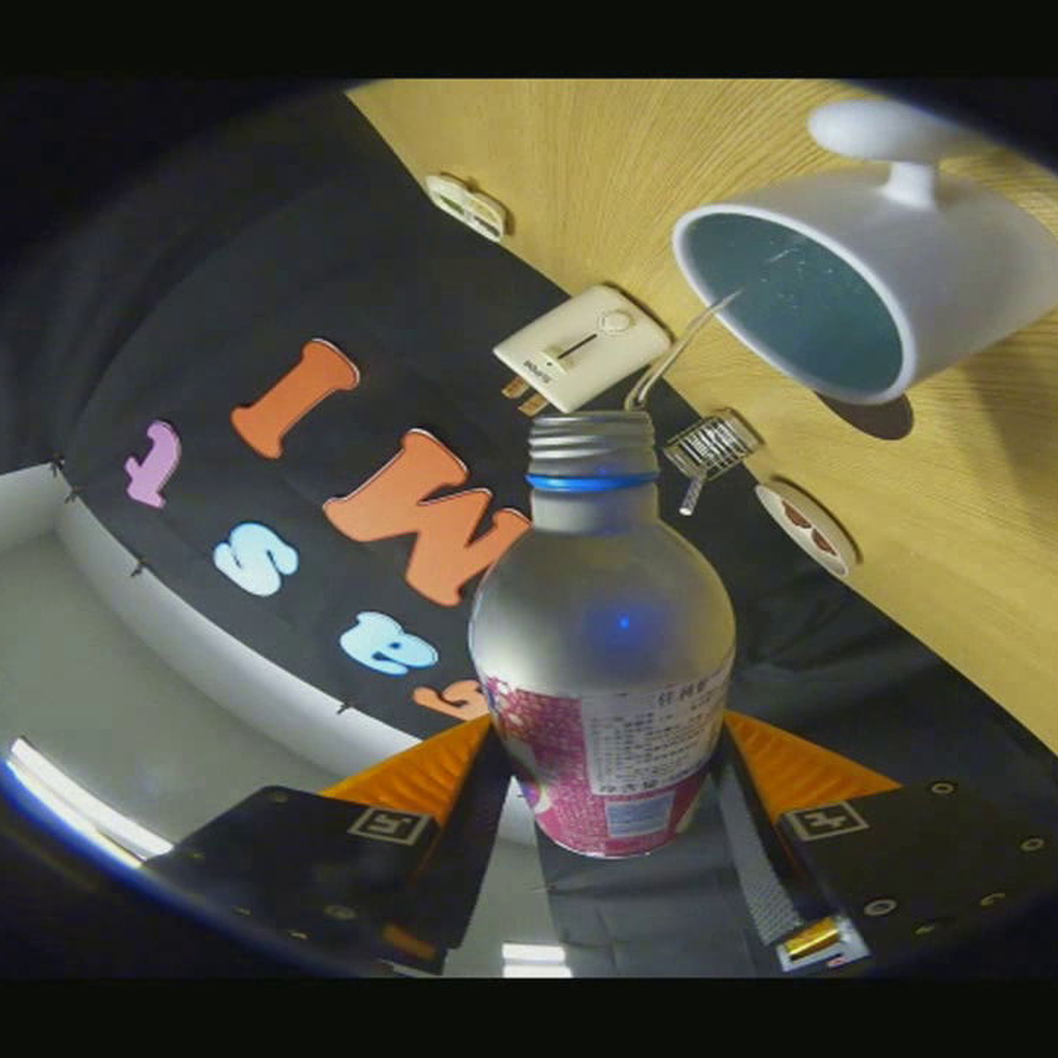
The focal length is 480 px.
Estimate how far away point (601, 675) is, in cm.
9.5
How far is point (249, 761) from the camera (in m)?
1.289
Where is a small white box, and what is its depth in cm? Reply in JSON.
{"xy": [582, 348], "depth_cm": 45.8}
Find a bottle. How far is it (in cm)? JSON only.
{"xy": [604, 647], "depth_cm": 9.6}
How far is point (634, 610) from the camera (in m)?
0.098
